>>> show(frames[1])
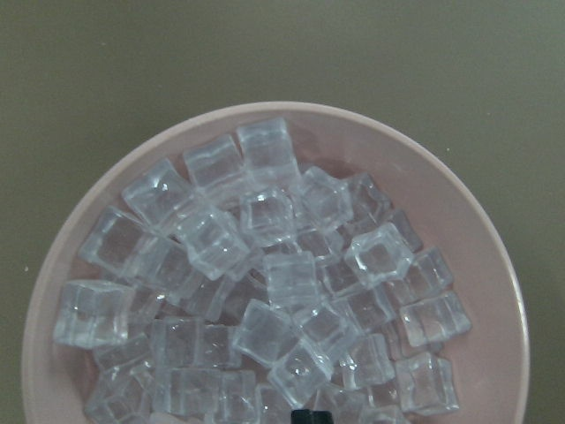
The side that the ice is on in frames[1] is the right.
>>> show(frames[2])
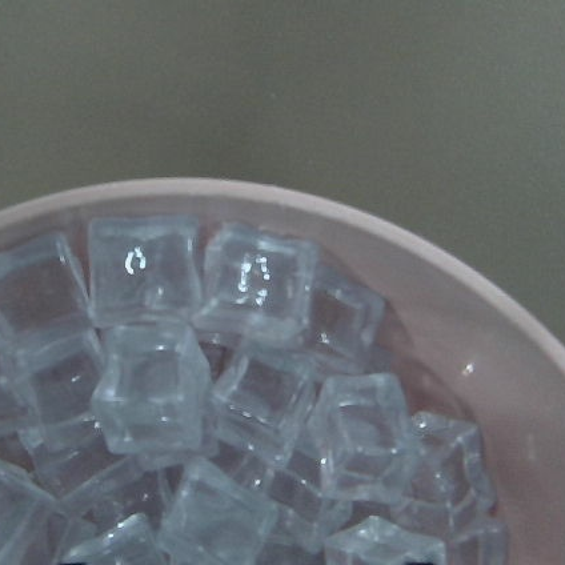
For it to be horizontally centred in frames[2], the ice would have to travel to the right.
